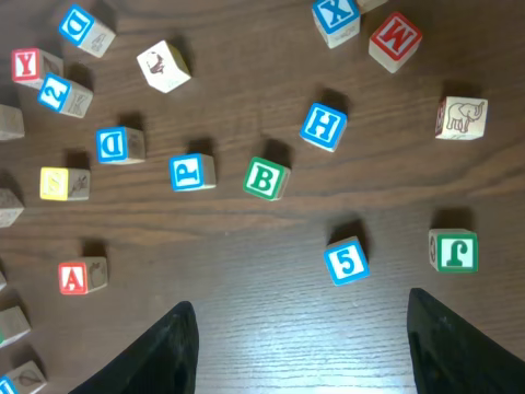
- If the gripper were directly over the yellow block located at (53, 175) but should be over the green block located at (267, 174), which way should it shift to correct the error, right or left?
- Right.
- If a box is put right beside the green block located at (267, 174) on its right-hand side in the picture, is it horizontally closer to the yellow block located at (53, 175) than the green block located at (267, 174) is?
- No.
